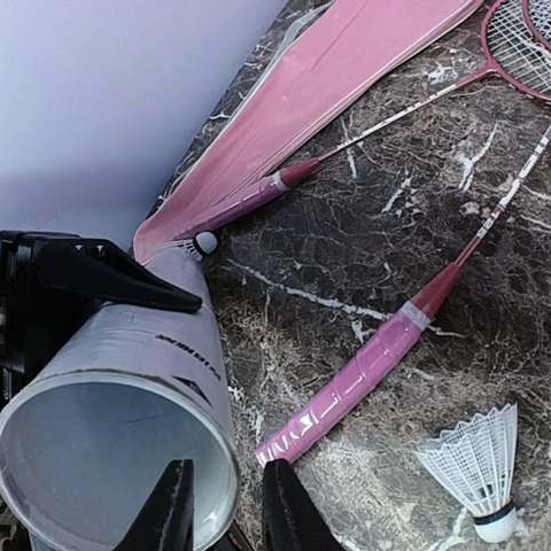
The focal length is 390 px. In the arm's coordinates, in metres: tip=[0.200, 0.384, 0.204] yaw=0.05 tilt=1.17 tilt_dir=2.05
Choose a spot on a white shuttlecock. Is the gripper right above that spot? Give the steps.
White shuttlecock: at (471, 459)
Spot straight below the gripper: (228, 475)
Offset right in the image: about 0.033 m
Offset up in the image: about -0.002 m
Image right, in the arm's axes = (cos(yaw), sin(yaw)) = (cos(0.05), sin(0.05)) = (0.999, 0.050)
Image up, in the arm's axes = (-sin(yaw), cos(yaw)) = (-0.050, 0.999)
Move = offset right * image right + offset up * image up = 0.033 * (0.999, 0.050) + (-0.002) * (-0.050, 0.999) = (0.033, 0.000) m
New position = tip + move = (0.200, 0.384) + (0.033, 0.000) = (0.233, 0.384) m
Distance to move = sqrt(0.033^2 + 0.000^2) = 0.033 m
Lined up (within 0.02 m)? 0.033 >= 0.02, so no
